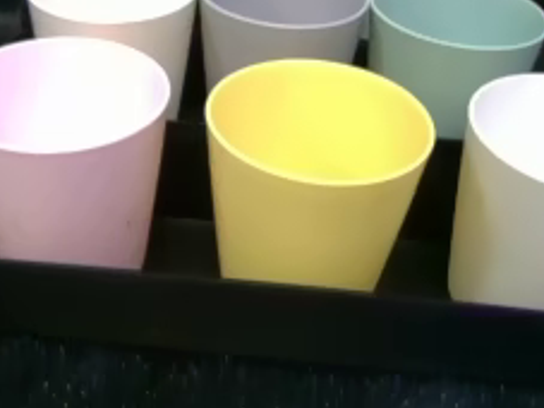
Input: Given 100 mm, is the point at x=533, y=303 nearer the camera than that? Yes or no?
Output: No.
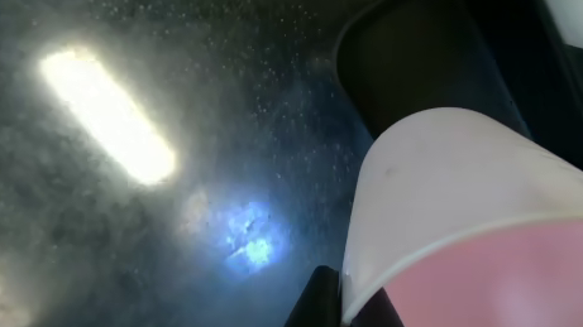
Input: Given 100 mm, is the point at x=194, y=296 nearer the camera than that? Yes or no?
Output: No.
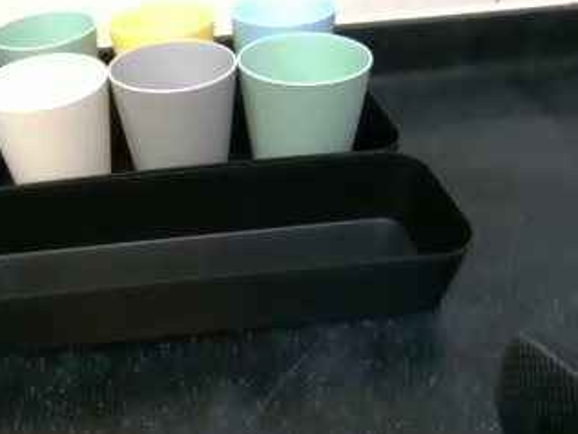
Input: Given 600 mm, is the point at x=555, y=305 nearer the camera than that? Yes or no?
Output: Yes.
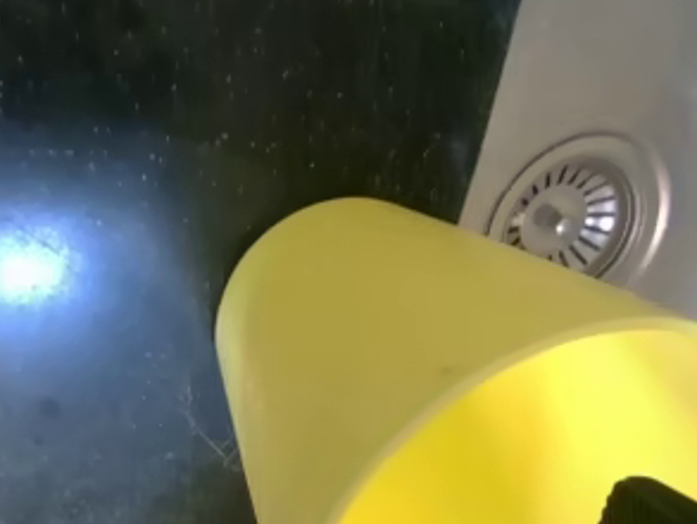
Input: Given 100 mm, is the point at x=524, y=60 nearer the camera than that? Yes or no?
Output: No.
